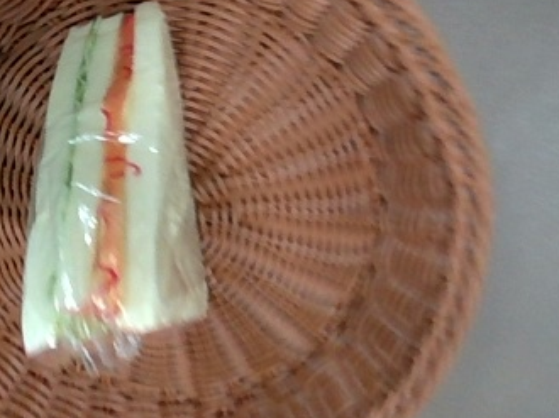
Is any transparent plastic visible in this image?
Yes, transparent plastic is visible.
So is the spot at x=312, y=278 further from the camera than 700 mm, would you say?
no
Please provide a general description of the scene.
A round, woven reddish-brown basket rests on a plain grey surface. Inside it, toward the left, lies a sandwich in clear plastic wrap, with pale bread and layers of green and orange-red filling.
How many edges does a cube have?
Twelve edges
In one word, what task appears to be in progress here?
Picking
How much distance separates the camera from the basket at x=375, y=100? A rough figure will do. Reply in plain English.
303 mm or so.
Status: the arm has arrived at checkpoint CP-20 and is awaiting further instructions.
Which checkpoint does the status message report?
Checkpoint CP-20
Camera distance of the sandwich at x=110, y=188? A rough figure will do. Reply in plain English.
Somewhere near 235 mm.
